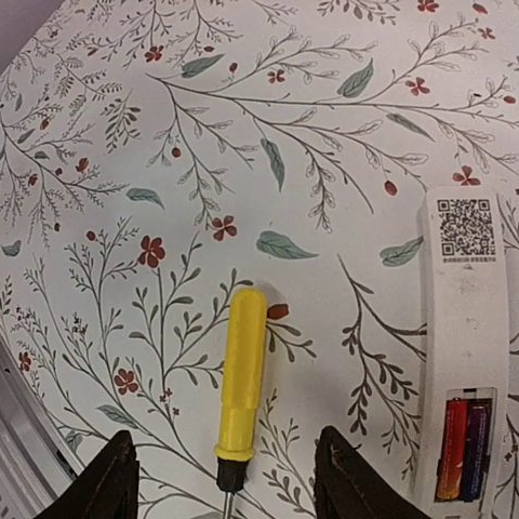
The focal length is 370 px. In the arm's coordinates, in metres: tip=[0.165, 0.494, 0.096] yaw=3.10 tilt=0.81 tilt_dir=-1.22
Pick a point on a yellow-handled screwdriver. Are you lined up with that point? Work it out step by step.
Yellow-handled screwdriver: pixel (242, 373)
Where the gripper would land, going straight down: (286, 410)
Gap right in the image ≈ -0.016 m
Gap up in the image ≈ 0.019 m
Image right, in the arm's axes = (cos(yaw), sin(yaw)) = (cos(3.10), sin(3.10)) = (-0.999, 0.042)
Image up, in the arm's axes = (-sin(yaw), cos(yaw)) = (-0.042, -0.999)
Move = gap right × image right + gap up × image up = -0.016 × (-0.999, 0.042) + 0.019 × (-0.042, -0.999) = (0.015, -0.020) m
Goal = tip + move = (0.165, 0.494) + (0.015, -0.020) = (0.180, 0.474) m
Length of the move = √(0.015² + (-0.020)²) = 0.025 m
Lined up (within 0.02 m)? 0.025 ≥ 0.02, so no
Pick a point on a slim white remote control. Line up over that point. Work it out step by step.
Slim white remote control: pixel (465, 314)
Where the gripper would land, going straight down: (286, 410)
Gap right in the image ≈ 0.083 m
Gap up in the image ≈ 0.035 m
Image right, in the arm's axes = (cos(yaw), sin(yaw)) = (cos(3.10), sin(3.10)) = (-0.999, 0.042)
Image up, in the arm's axes = (-sin(yaw), cos(yaw)) = (-0.042, -0.999)
Move = gap right × image right + gap up × image up = 0.083 × (-0.999, 0.042) + 0.035 × (-0.042, -0.999) = (-0.084, -0.031) m
Goal = tip + move = (0.165, 0.494) + (-0.084, -0.031) = (0.081, 0.463) m
Length of the move = √((-0.084)² + (-0.031)²) = 0.090 m
Lined up before the move (within 0.02 m)? 0.090 ≥ 0.02, so no
